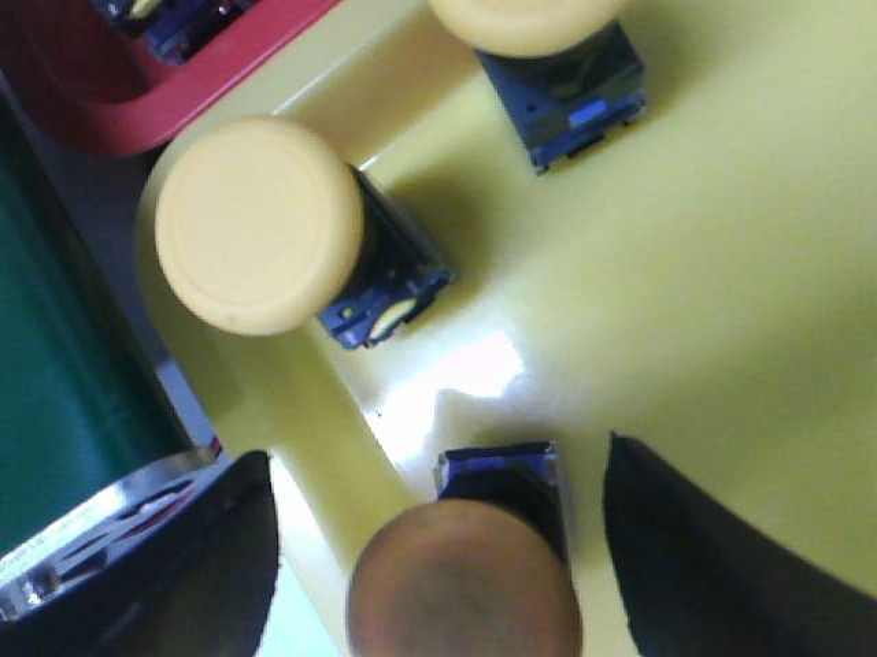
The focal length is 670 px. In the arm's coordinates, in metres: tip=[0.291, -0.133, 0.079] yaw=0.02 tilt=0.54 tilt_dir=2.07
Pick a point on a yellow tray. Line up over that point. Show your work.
Yellow tray: pixel (668, 290)
Where the gripper would land: (446, 496)
Error right in the picture ≈ 0.044 m
Error up in the picture ≈ 0.042 m
Picture right, in the arm's axes = (cos(yaw), sin(yaw)) = (cos(0.02), sin(0.02)) = (1.000, 0.020)
Picture up, in the arm's axes = (-sin(yaw), cos(yaw)) = (-0.020, 1.000)
Move = error right · picture right + error up · picture up = 0.044 · (1.000, 0.020) + 0.042 · (-0.020, 1.000) = (0.043, 0.043) m
New position = tip + move = (0.291, -0.133) + (0.043, 0.043) = (0.334, -0.090) m
Distance to move = √(0.043² + 0.043²) = 0.061 m
Lined up before the move (within 0.02 m)? 0.061 ≥ 0.02, so no
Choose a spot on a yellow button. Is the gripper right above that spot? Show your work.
Yellow button: pixel (261, 204)
Where the gripper would land: (446, 496)
Error right in the picture ≈ -0.027 m
Error up in the picture ≈ 0.052 m
Picture right, in the arm's axes = (cos(yaw), sin(yaw)) = (cos(0.02), sin(0.02)) = (1.000, 0.020)
Picture up, in the arm's axes = (-sin(yaw), cos(yaw)) = (-0.020, 1.000)
Move = error right · picture right + error up · picture up = -0.027 · (1.000, 0.020) + 0.052 · (-0.020, 1.000) = (-0.028, 0.051) m
New position = tip + move = (0.291, -0.133) + (-0.028, 0.051) = (0.263, -0.082) m
Distance to move = √((-0.028)² + 0.051²) = 0.058 m
Lined up (within 0.02 m)? 0.058 ≥ 0.02, so no
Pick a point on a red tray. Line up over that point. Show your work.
Red tray: pixel (89, 85)
Where the gripper would land: (446, 496)
Error right in the picture ≈ -0.105 m
Error up in the picture ≈ 0.104 m
Picture right, in the arm's axes = (cos(yaw), sin(yaw)) = (cos(0.02), sin(0.02)) = (1.000, 0.020)
Picture up, in the arm's axes = (-sin(yaw), cos(yaw)) = (-0.020, 1.000)
Move = error right · picture right + error up · picture up = -0.105 · (1.000, 0.020) + 0.104 · (-0.020, 1.000) = (-0.107, 0.102) m
New position = tip + move = (0.291, -0.133) + (-0.107, 0.102) = (0.184, -0.031) m
Distance to move = √((-0.107)² + 0.102²) = 0.148 m
Lined up before the move (within 0.02 m)? 0.148 ≥ 0.02, so no
